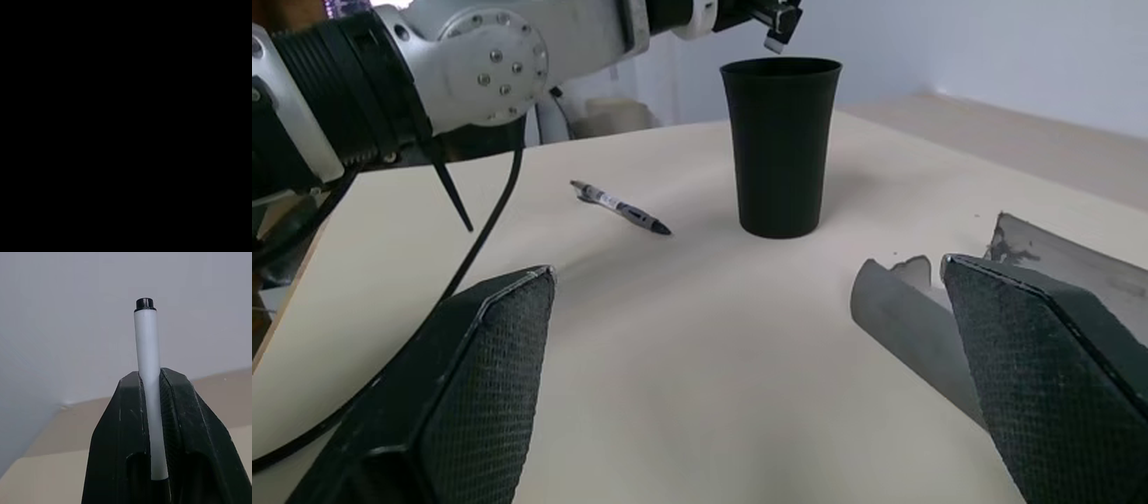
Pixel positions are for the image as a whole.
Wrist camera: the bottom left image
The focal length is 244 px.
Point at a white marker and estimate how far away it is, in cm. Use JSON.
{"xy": [148, 375], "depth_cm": 9.1}
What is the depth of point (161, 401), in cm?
8.7
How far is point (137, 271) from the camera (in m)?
0.471
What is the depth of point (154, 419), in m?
0.089
